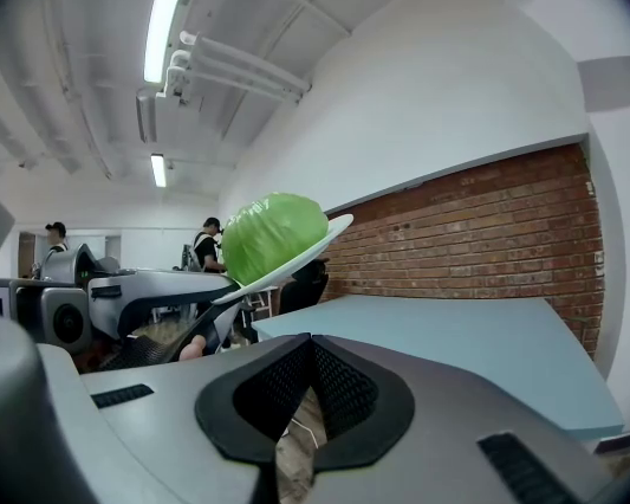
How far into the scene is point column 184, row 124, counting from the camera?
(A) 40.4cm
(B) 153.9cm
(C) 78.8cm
B
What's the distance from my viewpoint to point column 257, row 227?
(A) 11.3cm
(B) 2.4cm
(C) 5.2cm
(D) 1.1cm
A
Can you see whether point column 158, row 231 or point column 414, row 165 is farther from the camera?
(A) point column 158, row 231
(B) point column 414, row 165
A
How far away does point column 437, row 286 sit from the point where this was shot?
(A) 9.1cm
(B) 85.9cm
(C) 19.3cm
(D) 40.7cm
B
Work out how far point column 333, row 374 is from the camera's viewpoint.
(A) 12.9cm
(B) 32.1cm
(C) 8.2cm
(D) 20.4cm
C
